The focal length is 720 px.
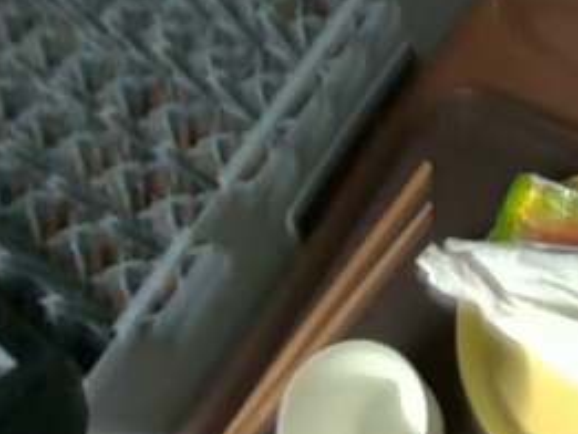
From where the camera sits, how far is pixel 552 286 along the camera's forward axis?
0.389m

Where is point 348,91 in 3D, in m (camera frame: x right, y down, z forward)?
(0.039, -0.081, 0.460)

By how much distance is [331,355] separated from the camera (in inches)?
14.83

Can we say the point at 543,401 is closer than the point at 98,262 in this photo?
Yes

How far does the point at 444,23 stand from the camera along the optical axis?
498 mm

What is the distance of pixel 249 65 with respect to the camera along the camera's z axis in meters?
0.544

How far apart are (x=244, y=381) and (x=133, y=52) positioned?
277 mm

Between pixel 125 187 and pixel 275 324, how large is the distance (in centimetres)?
15.6

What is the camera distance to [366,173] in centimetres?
48.7

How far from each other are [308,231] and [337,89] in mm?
98

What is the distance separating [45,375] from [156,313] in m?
0.328

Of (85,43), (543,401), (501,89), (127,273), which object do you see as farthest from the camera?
(85,43)

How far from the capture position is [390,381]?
15.06 inches

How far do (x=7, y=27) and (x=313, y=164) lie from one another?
0.342 m

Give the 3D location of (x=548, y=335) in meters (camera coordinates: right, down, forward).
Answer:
(0.145, 0.067, 0.390)

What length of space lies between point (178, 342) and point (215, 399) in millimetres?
57

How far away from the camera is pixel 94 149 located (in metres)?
0.570

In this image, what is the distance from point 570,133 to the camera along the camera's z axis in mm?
438

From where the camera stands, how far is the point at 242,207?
1.420 feet

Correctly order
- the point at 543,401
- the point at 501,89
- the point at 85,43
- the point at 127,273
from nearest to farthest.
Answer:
the point at 543,401 → the point at 501,89 → the point at 127,273 → the point at 85,43

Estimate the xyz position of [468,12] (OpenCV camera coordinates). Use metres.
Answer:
(0.131, -0.151, 0.506)

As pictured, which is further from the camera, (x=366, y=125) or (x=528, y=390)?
(x=366, y=125)

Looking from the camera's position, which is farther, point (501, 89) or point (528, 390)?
point (501, 89)
